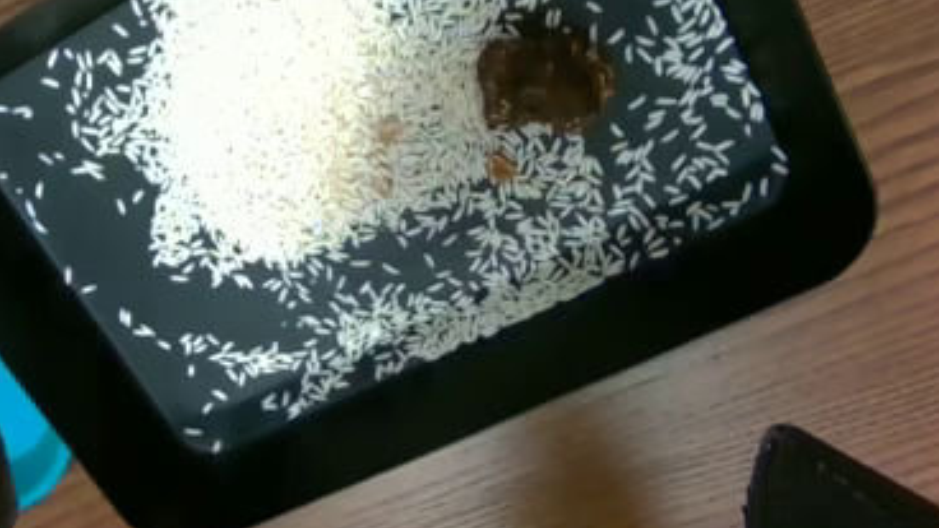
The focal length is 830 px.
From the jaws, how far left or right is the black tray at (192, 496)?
For the black tray at (192, 496): 7.1 cm to the left.

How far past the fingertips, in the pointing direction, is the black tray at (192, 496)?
16.2 cm from the fingertips.

